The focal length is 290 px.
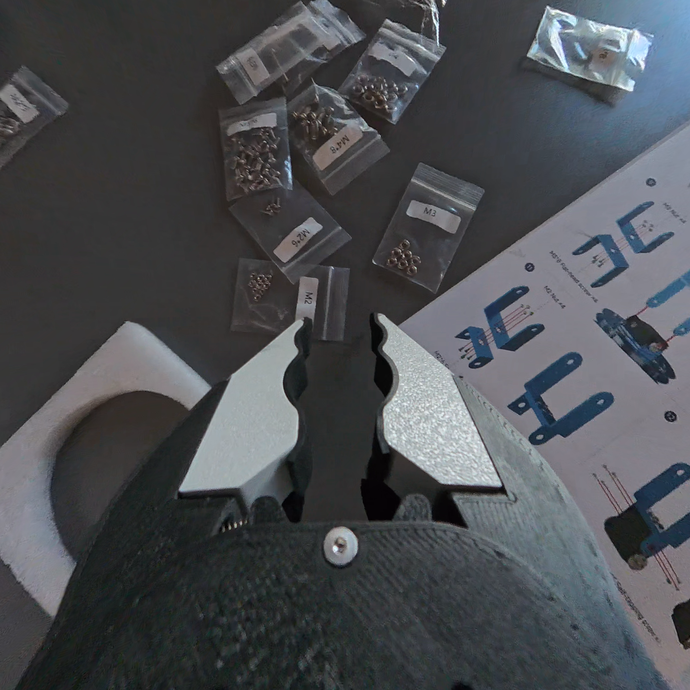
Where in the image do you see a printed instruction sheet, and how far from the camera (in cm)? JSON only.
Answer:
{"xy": [560, 336], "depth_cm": 15.3}

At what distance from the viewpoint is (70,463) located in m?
0.15

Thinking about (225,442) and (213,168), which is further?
(213,168)

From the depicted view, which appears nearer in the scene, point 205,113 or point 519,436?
point 519,436

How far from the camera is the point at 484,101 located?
0.17m

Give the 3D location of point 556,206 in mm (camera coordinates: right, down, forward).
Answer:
(119, -78, 163)

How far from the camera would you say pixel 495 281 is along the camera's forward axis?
0.520 feet

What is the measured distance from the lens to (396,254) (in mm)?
161

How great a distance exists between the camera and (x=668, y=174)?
0.531 ft

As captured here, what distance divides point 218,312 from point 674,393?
236 mm

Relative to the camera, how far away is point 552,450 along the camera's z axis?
143mm

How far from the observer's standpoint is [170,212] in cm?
16.7

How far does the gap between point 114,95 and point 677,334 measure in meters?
0.34

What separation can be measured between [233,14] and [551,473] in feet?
0.94

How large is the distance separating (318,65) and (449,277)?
0.15m

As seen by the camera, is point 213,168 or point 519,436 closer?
point 519,436

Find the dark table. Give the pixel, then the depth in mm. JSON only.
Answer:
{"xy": [112, 224], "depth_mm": 167}

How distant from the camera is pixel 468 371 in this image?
6.02 inches

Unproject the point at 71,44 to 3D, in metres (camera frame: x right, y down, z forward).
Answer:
(-0.171, -0.188, 0.181)
